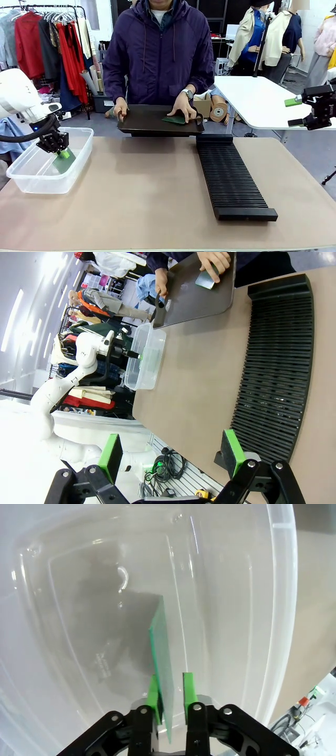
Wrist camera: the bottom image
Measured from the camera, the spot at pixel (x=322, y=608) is 31.3 cm away.
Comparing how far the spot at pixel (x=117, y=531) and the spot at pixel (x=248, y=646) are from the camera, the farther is the spot at pixel (x=248, y=646).
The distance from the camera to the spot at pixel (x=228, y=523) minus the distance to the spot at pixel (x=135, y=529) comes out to 2.7 cm.
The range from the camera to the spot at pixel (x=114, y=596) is 17.0 cm.
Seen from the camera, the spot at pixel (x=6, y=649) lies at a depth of 14.5 cm.
